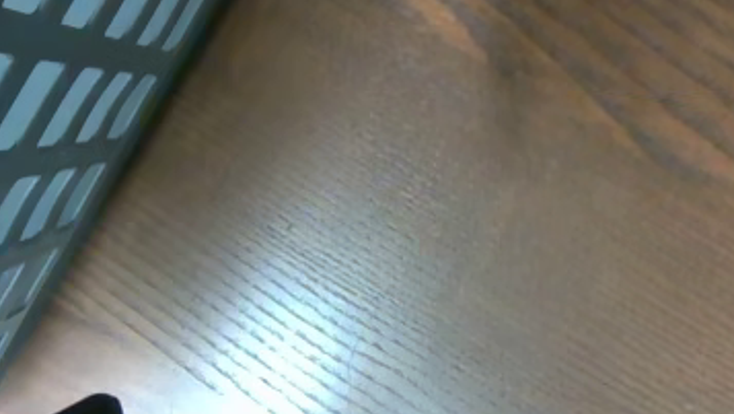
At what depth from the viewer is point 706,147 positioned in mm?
265

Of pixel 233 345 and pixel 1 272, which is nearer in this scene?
pixel 1 272

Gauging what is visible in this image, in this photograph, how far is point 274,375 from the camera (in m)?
0.299

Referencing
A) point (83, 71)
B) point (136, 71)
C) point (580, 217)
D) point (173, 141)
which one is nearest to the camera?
point (83, 71)

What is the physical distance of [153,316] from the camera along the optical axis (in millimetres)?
304

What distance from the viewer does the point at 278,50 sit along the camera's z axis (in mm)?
287

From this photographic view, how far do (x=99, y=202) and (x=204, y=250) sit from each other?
4.6 centimetres

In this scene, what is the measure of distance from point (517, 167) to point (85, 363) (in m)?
0.208

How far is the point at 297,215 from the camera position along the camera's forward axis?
11.48 inches

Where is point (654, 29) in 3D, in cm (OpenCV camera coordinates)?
(11.9, -7.3, 26.4)

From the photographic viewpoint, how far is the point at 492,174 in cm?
27.9

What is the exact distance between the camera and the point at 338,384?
0.968ft

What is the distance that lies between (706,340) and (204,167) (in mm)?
227

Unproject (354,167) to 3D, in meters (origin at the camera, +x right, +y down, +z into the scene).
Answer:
(-0.004, -0.017, 0.286)

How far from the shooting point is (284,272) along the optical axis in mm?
294

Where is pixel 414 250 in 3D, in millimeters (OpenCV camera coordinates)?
(21, 18, 286)

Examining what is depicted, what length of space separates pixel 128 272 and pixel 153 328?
0.087 feet

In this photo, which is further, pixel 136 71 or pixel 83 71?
pixel 136 71

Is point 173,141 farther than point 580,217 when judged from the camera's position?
Yes

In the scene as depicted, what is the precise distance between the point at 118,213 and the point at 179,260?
0.110 feet

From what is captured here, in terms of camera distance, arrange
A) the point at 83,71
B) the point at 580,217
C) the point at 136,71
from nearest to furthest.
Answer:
the point at 83,71 → the point at 136,71 → the point at 580,217

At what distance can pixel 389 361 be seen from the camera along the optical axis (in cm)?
29.1

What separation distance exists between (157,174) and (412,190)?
0.110 meters
